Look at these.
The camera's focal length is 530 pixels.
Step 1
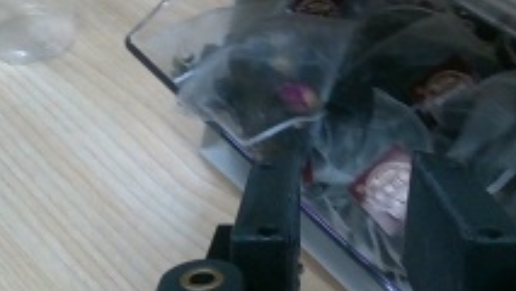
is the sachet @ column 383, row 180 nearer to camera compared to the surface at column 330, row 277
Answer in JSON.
{"answer": true}
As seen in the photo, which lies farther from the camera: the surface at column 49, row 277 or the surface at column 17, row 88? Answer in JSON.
{"answer": "surface at column 17, row 88"}
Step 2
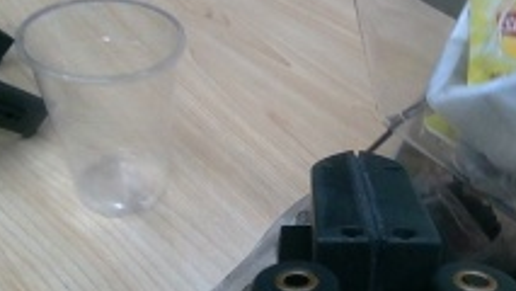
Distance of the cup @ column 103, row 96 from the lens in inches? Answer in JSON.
{"answer_in": 8.8}
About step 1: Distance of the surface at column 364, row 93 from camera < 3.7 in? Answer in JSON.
{"answer": false}
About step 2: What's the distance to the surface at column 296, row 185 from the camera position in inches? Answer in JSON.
{"answer_in": 12.2}
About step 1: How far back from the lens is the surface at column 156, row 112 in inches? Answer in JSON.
{"answer_in": 10.6}
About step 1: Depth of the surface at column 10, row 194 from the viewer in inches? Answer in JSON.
{"answer_in": 9.1}
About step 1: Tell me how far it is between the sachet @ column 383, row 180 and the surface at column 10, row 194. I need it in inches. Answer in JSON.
{"answer_in": 6.4}
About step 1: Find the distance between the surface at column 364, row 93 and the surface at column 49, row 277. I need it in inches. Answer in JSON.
{"answer_in": 5.4}
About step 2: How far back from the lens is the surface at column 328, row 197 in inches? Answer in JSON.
{"answer_in": 3.8}
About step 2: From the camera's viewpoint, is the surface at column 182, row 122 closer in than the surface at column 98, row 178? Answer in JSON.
{"answer": false}
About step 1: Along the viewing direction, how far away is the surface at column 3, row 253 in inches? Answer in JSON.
{"answer_in": 8.3}
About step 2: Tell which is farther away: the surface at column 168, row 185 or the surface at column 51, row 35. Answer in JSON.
{"answer": "surface at column 168, row 185"}
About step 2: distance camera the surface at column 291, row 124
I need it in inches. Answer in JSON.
{"answer_in": 13.9}
